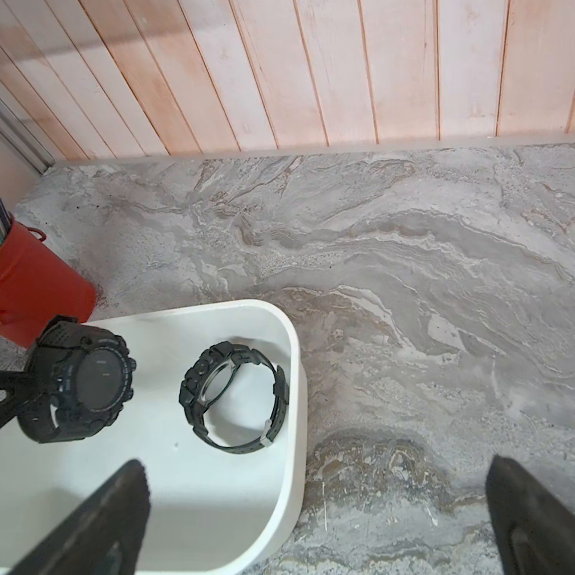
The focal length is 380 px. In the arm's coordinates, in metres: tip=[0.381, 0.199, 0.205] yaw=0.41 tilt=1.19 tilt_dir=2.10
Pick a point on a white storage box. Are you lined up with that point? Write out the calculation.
White storage box: at (211, 494)
Spot straight below the gripper: (410, 564)
Offset right in the picture ≈ -0.141 m
Offset up in the picture ≈ 0.041 m
Picture right, in the arm's axes = (cos(yaw), sin(yaw)) = (cos(0.41), sin(0.41)) = (0.917, 0.399)
Picture up, in the arm's axes = (-sin(yaw), cos(yaw)) = (-0.399, 0.917)
Move = offset right · picture right + offset up · picture up = -0.141 · (0.917, 0.399) + 0.041 · (-0.399, 0.917) = (-0.146, -0.019) m
New position = tip + move = (0.381, 0.199) + (-0.146, -0.019) = (0.235, 0.180) m
Distance to move = √((-0.146)² + (-0.019)²) = 0.147 m
Lined up (within 0.02 m)? 0.147 ≥ 0.02, so no
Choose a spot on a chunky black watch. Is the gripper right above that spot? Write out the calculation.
Chunky black watch: at (81, 382)
Spot straight below the gripper: (410, 564)
Offset right in the picture ≈ -0.189 m
Offset up in the picture ≈ 0.082 m
Picture right, in the arm's axes = (cos(yaw), sin(yaw)) = (cos(0.41), sin(0.41)) = (0.917, 0.399)
Picture up, in the arm's axes = (-sin(yaw), cos(yaw)) = (-0.399, 0.917)
Move = offset right · picture right + offset up · picture up = -0.189 · (0.917, 0.399) + 0.082 · (-0.399, 0.917) = (-0.206, 0.000) m
New position = tip + move = (0.381, 0.199) + (-0.206, 0.000) = (0.175, 0.199) m
Distance to move = √((-0.206)² + 0.000²) = 0.206 m
Lined up (within 0.02 m)? 0.206 ≥ 0.02, so no
